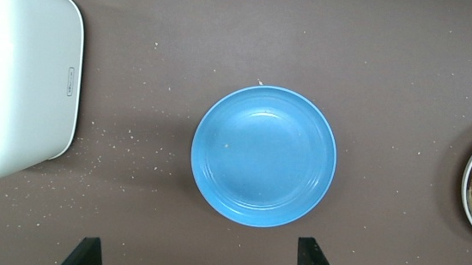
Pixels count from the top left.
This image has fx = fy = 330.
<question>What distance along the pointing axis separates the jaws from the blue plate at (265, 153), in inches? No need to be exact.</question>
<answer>The blue plate at (265, 153) is 12 in ahead.</answer>
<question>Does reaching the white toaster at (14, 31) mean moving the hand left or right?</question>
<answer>The white toaster at (14, 31)? left.</answer>
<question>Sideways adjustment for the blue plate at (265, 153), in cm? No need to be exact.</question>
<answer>For the blue plate at (265, 153): 7 cm to the right.</answer>
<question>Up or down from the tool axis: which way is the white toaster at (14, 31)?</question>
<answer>For pointing at the white toaster at (14, 31), the required vertical shift in gripper coordinates is up.</answer>
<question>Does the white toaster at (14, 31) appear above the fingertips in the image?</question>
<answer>Yes.</answer>
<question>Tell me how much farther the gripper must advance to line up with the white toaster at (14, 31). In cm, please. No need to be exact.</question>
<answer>Something like 16 cm.</answer>
